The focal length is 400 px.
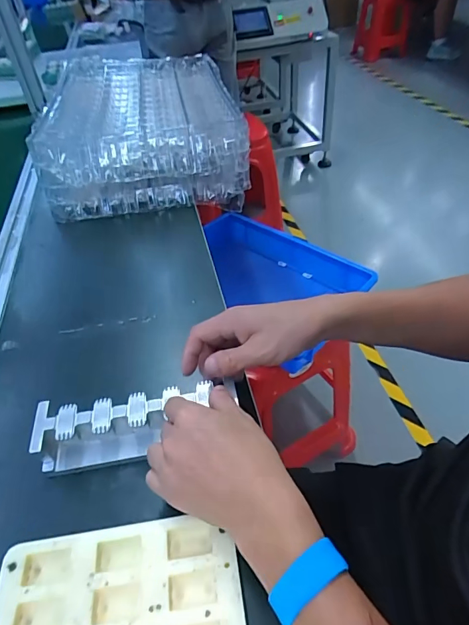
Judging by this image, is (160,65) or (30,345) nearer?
(30,345)

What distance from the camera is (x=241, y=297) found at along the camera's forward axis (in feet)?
3.24

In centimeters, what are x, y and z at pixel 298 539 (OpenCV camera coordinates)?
(4.0, 13.9, 24.7)

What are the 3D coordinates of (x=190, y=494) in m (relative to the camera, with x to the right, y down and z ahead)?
(-0.031, 0.129, 0.285)

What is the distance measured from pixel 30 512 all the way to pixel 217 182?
0.57m

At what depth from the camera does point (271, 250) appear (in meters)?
0.99

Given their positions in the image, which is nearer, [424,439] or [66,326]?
[66,326]

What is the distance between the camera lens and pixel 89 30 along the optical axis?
190.5 centimetres

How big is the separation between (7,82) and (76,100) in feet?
2.21

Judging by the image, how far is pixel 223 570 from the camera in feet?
0.98

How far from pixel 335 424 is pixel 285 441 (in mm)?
185

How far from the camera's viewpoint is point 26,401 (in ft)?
1.47

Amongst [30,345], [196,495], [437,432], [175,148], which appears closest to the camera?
[196,495]

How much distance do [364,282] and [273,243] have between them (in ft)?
0.79

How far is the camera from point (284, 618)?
242 millimetres

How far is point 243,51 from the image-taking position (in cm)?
188.9

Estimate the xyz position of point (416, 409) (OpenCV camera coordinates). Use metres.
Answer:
(0.539, 0.286, 1.194)

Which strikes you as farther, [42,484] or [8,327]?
[8,327]

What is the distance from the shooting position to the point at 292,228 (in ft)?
6.51

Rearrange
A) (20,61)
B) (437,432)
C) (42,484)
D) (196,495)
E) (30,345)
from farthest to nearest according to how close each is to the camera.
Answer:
(437,432) → (20,61) → (30,345) → (42,484) → (196,495)

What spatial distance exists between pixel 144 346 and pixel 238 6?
1960 millimetres

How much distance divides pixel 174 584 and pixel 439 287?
353 mm

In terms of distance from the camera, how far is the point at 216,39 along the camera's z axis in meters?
1.63
